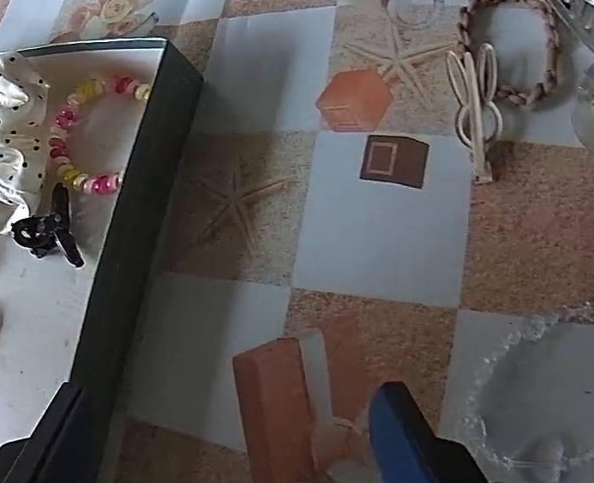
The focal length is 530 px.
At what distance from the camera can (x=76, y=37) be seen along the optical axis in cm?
28.6

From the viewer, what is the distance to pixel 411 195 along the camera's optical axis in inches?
7.84

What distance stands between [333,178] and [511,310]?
0.283 ft

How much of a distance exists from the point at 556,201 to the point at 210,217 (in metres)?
0.142

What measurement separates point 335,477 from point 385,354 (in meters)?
0.049

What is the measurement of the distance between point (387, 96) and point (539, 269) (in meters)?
0.092

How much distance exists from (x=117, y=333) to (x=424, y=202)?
0.443ft

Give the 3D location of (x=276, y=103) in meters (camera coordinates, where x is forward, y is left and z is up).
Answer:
(0.229, 0.008, 0.061)

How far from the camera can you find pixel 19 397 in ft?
0.743

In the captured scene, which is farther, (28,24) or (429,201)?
(28,24)

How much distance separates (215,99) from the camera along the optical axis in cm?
24.0

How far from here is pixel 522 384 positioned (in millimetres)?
168

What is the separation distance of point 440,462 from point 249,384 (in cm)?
12.1

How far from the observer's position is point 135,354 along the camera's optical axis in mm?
219

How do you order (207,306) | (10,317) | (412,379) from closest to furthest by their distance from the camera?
(412,379)
(207,306)
(10,317)

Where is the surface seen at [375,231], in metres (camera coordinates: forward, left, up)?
(0.200, -0.030, 0.004)

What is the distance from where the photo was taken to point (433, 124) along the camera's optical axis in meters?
0.203

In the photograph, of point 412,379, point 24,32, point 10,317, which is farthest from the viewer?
point 24,32

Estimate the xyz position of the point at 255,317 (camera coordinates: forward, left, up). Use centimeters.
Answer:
(20.6, 1.6, -3.0)

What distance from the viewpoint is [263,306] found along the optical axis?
8.13 inches

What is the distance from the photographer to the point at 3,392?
0.755 ft

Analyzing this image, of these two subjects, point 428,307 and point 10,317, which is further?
point 10,317

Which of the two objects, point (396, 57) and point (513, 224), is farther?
point (396, 57)
